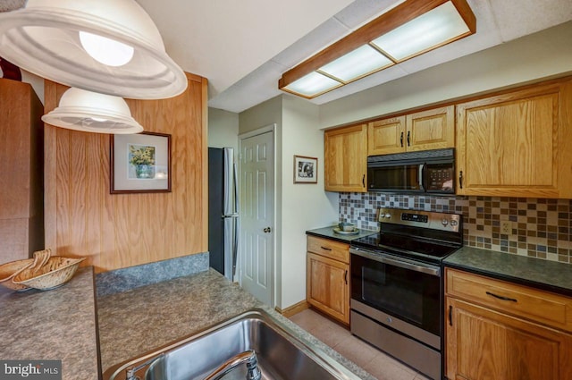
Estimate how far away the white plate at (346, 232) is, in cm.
255.5
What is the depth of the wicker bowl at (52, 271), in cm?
98.6
